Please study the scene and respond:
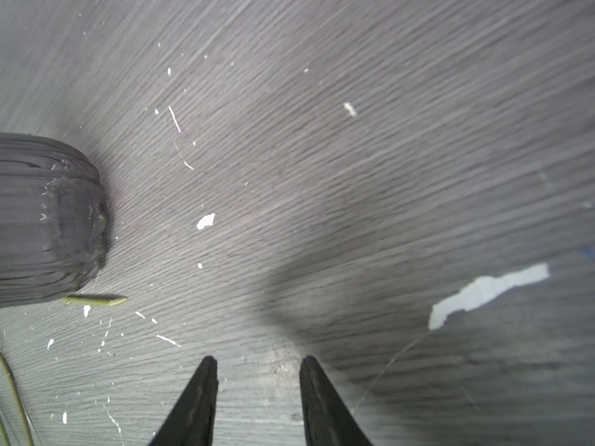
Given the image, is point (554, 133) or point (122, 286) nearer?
point (554, 133)

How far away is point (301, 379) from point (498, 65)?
11.4 centimetres

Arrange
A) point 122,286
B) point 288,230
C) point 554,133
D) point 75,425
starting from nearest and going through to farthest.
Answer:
point 554,133 → point 288,230 → point 122,286 → point 75,425

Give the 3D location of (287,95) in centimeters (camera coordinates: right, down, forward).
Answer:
(-0.5, -5.0, 10.6)

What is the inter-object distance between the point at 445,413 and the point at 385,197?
0.070m

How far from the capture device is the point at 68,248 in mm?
135

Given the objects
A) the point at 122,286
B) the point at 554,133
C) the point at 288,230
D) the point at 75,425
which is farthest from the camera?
the point at 75,425

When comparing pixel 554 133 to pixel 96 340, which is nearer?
pixel 554 133

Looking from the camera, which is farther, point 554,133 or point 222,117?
point 222,117

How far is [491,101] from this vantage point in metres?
0.083

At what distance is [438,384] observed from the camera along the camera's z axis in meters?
0.091

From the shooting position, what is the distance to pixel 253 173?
113 mm

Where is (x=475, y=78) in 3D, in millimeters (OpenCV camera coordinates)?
(53, -41, 84)

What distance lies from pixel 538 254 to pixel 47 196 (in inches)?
8.64

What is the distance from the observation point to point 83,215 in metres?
0.140

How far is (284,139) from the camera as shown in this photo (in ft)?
0.350

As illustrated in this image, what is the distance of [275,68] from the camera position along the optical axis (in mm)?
107

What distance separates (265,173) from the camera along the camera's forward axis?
11.1 cm

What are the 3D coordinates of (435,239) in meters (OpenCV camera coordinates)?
(0.044, 0.005, 0.089)

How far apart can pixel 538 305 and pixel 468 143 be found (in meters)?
0.048

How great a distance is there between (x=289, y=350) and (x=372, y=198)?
6.9 cm

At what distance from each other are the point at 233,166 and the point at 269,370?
91mm

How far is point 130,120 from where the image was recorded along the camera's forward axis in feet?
0.466
